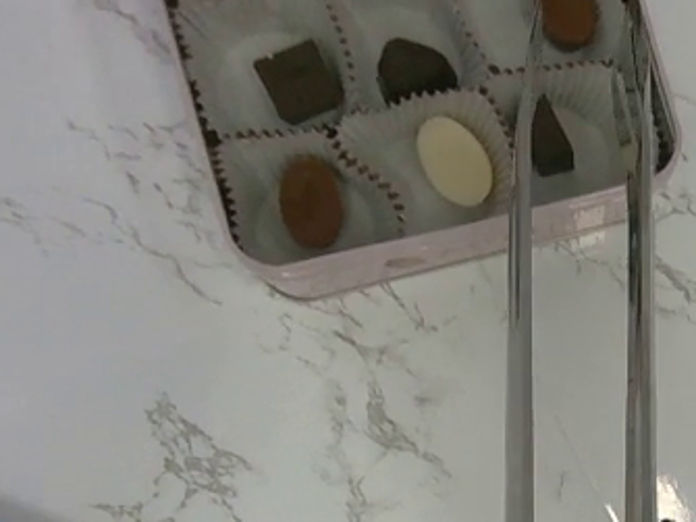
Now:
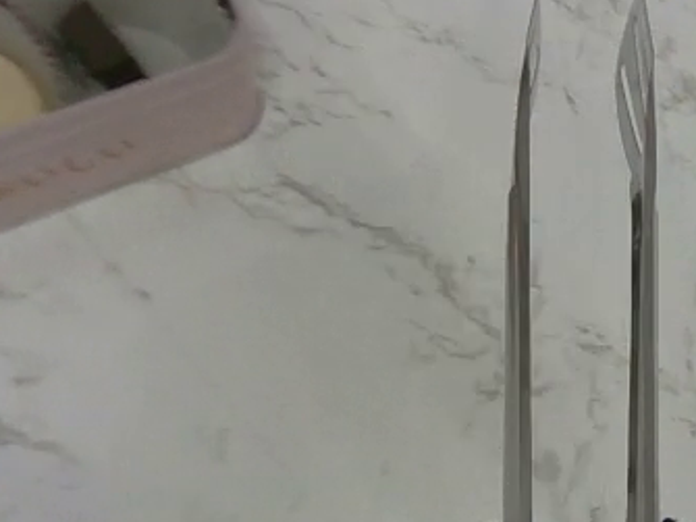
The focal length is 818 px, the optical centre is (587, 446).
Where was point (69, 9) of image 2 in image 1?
[530, 100]
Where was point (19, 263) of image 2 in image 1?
[438, 300]
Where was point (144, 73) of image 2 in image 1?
[573, 163]
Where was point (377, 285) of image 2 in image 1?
out of view
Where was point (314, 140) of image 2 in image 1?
[688, 229]
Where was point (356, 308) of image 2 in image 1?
[691, 388]
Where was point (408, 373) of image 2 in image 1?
out of view
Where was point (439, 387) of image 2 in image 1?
out of view
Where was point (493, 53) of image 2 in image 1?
out of view
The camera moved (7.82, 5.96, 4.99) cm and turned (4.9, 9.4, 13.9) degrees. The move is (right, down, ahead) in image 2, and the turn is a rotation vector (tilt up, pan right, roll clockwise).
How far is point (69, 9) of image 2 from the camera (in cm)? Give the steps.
In image 1: (530, 100)
Lens distortion: too large to triangulate
Depth ≈ 29.5 cm
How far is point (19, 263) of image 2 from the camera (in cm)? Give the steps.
In image 1: (438, 300)
Lens distortion: too large to triangulate
Depth ≈ 30.3 cm
